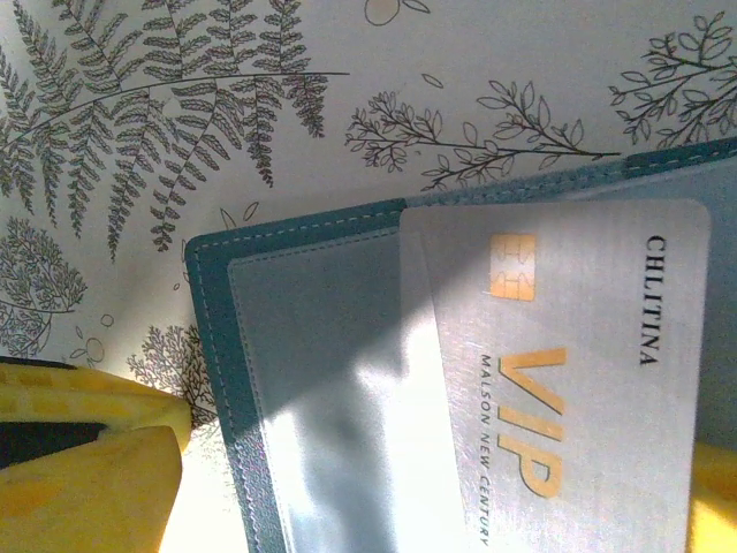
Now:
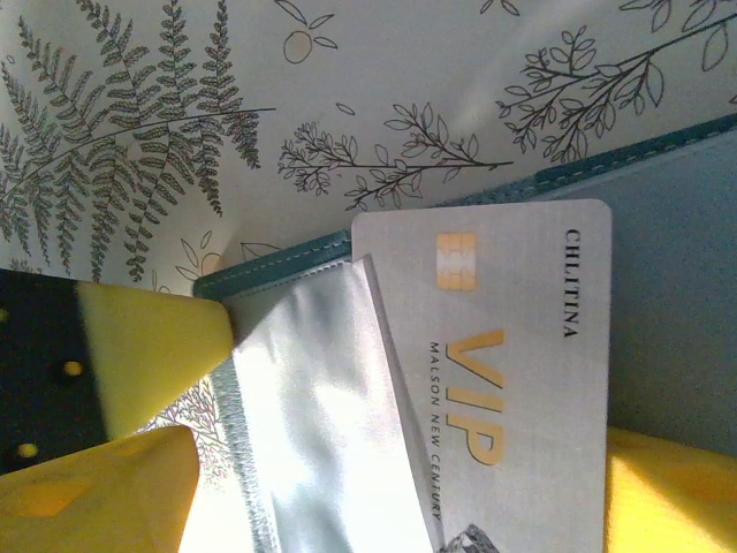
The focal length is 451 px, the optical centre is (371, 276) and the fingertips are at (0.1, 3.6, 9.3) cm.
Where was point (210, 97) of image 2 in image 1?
[270, 54]
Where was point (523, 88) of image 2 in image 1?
[642, 74]
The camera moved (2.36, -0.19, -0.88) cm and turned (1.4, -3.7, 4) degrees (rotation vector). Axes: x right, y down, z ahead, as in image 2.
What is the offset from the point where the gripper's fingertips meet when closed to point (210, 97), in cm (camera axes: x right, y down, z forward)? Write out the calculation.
Same point in image 1: (270, 54)
Lens distortion: small
Corrected for the turn = (270, 54) rotated by (-1.4, 3.7, -4) degrees = (287, 77)
Parallax in x = 287 − 210 = 77 px
Pixels from centre = 287 − 371 = -84 px
Depth = (focal length × move right − pixels from centre × move ahead) / parallax = (451 × 2.36 − (-84) × (-0.88)) / 77 = (1064.36 − 73.92) / 77 = 990.44 / 77 = 12.9 cm
Right of the camera = (x − centre x) × depth / focal length = (210 − 371) × 12.9 / 451 = -4.6 cm
Down from the camera = (y − centre y) × depth / focal length = (97 − 276) × 12.9 / 451 = -5.1 cm
Offset = (right, down, depth) − fingertips = (-4.6, -5.1, 12.9) − (0.1, 3.6, 9.3) = (-4.7, -8.7, 3.6) cm
If I closed now, would that point be between the fingertips? no
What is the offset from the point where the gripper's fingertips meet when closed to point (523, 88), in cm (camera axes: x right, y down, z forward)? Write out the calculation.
Same point in image 1: (642, 74)
Lens distortion: small
Corrected for the turn = (642, 74) rotated by (-1.4, 3.7, -4) degrees = (665, 59)
Parallax in x = 665 − 523 = 142 px
Pixels from centre = 665 − 371 = 294 px
Depth = (focal length × move right − pixels from centre × move ahead) / parallax = (451 × 2.36 − 294 × (-0.88)) / 142 = (1064.36 − (-258.72)) / 142 = 1323.08 / 142 = 9.3 cm
Right of the camera = (x − centre x) × depth / focal length = (523 − 371) × 9.3 / 451 = 3.1 cm
Down from the camera = (y − centre y) × depth / focal length = (88 − 276) × 9.3 / 451 = -3.9 cm
Offset = (right, down, depth) − fingertips = (3.1, -3.9, 9.3) − (0.1, 3.6, 9.3) = (3.0, -7.5, 0.0) cm
If I closed now, would that point be between the fingertips? no
